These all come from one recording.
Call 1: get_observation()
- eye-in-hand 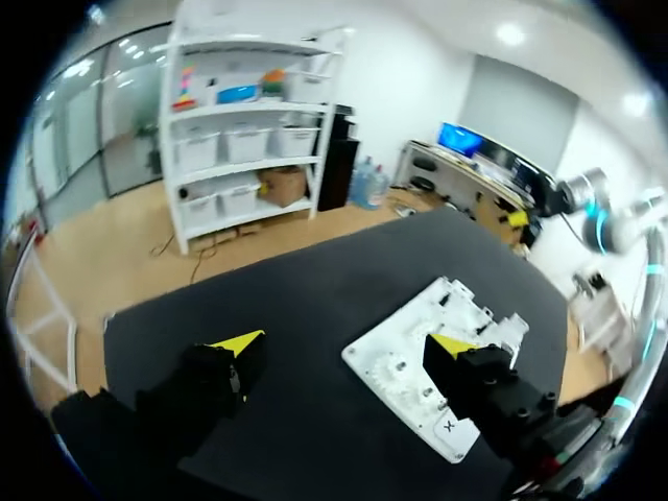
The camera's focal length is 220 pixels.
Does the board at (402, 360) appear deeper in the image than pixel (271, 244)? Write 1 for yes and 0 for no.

0

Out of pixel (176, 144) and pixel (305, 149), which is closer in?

pixel (176, 144)

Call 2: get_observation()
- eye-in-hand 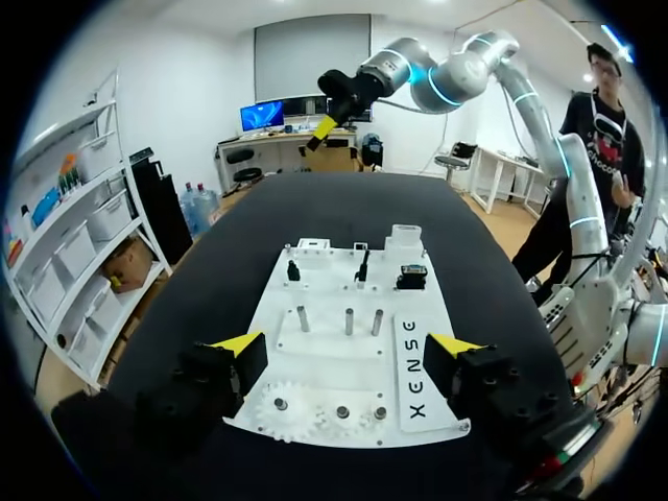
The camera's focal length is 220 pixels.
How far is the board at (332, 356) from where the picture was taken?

219 millimeters

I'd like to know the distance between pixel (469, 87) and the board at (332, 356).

470 millimeters

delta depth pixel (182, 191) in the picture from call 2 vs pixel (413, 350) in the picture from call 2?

1492 millimeters

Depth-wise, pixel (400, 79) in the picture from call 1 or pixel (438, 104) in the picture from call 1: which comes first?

pixel (400, 79) in the picture from call 1

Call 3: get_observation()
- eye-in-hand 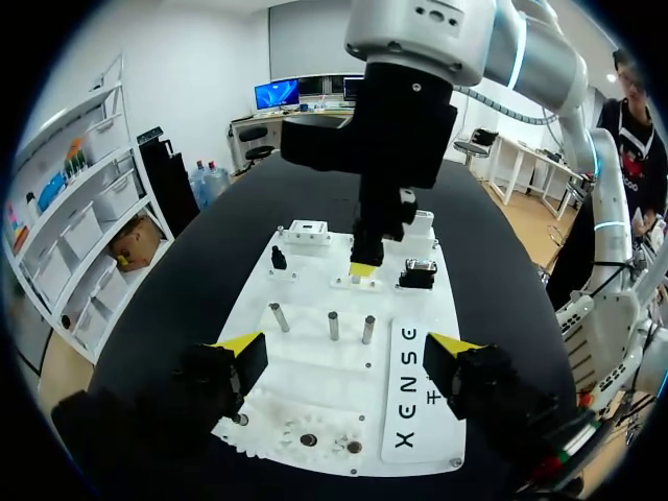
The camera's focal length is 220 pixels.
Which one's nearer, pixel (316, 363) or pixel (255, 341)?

pixel (255, 341)

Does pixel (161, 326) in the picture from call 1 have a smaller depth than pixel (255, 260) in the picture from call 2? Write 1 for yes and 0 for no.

1

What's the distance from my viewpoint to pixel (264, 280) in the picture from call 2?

326 millimeters

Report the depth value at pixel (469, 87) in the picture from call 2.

255 millimeters

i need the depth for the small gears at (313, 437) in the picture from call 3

106 millimeters

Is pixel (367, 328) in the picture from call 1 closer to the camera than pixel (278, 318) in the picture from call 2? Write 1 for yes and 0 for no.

0

